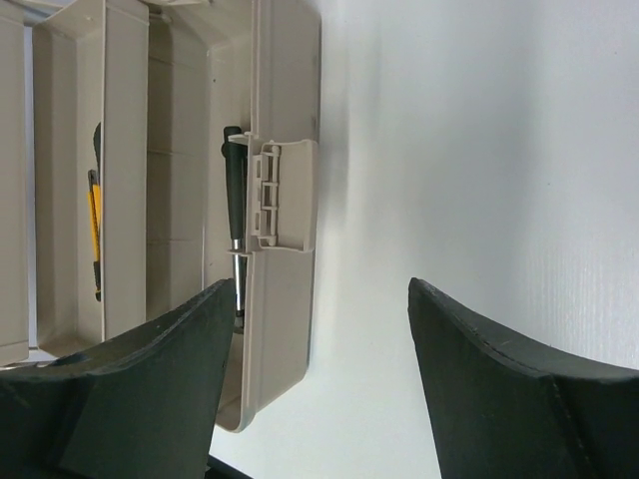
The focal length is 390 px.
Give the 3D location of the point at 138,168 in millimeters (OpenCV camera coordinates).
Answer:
(-157, -62, 338)

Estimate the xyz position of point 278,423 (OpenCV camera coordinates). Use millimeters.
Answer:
(-46, 215, 449)

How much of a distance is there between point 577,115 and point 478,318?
0.815 ft

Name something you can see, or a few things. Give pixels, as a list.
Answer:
- latch [285, 195]

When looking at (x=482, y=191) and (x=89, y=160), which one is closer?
(x=482, y=191)

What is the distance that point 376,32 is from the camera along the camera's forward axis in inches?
14.24

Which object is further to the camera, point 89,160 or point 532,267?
point 89,160

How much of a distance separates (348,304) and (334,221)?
8.5cm

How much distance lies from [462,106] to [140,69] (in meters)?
0.284

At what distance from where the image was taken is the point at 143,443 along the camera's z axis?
0.245 feet

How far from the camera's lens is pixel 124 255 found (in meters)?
0.327

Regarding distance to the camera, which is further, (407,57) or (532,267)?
(407,57)

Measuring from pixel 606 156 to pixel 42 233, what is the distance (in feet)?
1.725

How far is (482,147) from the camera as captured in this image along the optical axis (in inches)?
12.12

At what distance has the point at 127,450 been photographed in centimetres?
7.1

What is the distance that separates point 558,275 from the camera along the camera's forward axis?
277mm

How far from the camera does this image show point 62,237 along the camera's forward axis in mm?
431

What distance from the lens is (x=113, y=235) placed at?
0.320 meters
